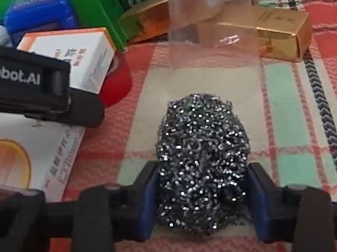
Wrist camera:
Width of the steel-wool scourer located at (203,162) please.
0.032 m.

